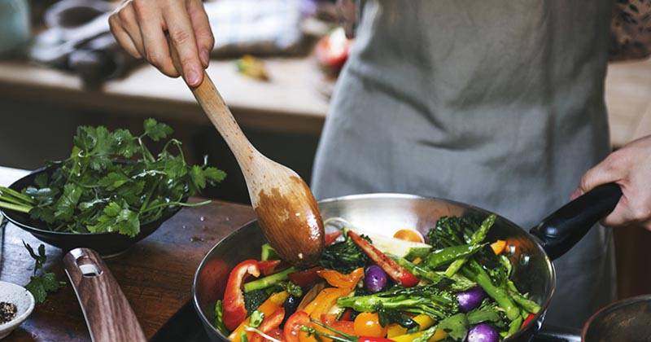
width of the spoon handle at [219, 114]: 2 cm
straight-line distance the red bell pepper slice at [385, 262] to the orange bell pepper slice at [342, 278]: 4 cm
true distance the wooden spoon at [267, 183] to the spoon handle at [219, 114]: 7 cm
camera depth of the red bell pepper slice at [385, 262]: 94 cm
